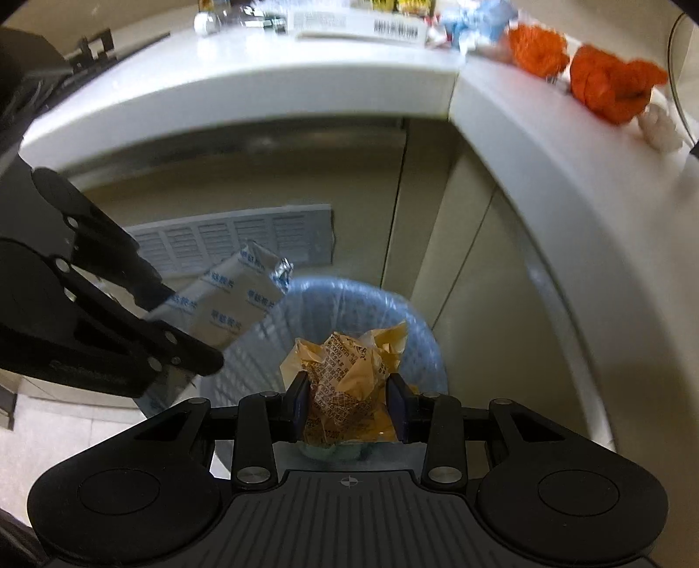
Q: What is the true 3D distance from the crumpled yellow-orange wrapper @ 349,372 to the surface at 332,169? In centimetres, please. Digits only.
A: 18.3
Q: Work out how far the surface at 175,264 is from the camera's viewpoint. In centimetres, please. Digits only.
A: 31.9
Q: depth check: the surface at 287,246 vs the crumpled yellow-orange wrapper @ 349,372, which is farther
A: surface at 287,246
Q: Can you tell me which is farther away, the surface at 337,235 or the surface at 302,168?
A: surface at 337,235
